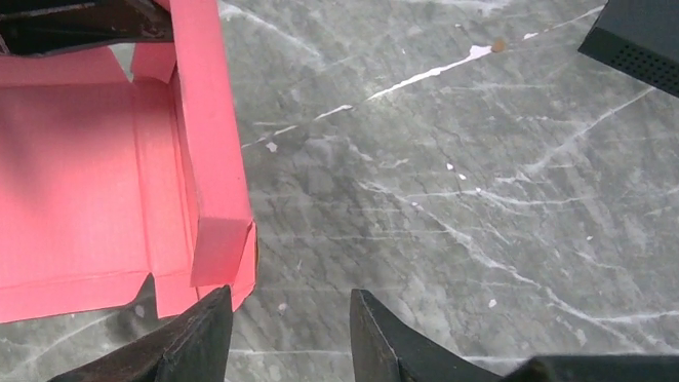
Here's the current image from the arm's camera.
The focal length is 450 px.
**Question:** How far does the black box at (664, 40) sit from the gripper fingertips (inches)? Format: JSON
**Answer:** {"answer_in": 12.0}

